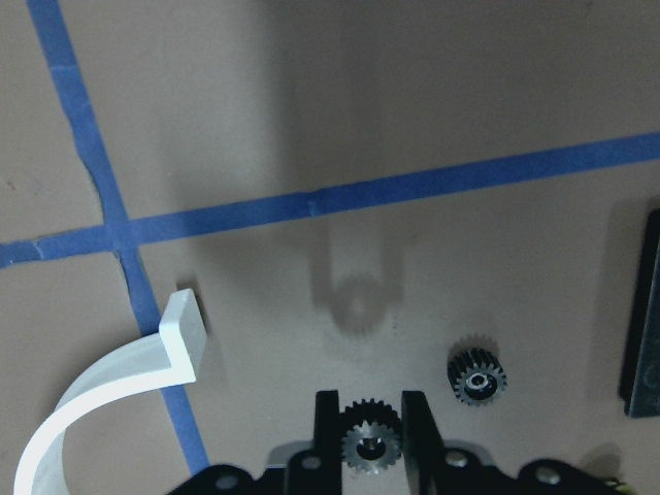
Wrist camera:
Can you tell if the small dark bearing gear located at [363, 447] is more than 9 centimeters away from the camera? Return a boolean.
True
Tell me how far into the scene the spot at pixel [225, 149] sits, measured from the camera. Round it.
17 centimeters
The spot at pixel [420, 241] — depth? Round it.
18 centimeters
